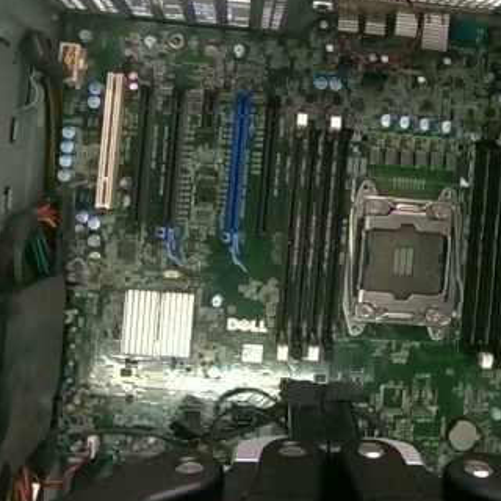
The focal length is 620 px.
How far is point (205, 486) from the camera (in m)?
0.088
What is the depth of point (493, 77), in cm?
42.1
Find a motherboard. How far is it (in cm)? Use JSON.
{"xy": [304, 204], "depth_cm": 40.8}
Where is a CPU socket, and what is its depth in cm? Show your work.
Position in the image: (401, 277)
Endpoints: (400, 322), (407, 199)
Apparent size = √((407 − 400)² + (322 − 199)²) = 123 px
Real size ≈ 8.2 cm
Depth = focal length × real size / apparent size = 620 × 8.2 / 123 = 41.3 cm
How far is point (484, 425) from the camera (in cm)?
41.8
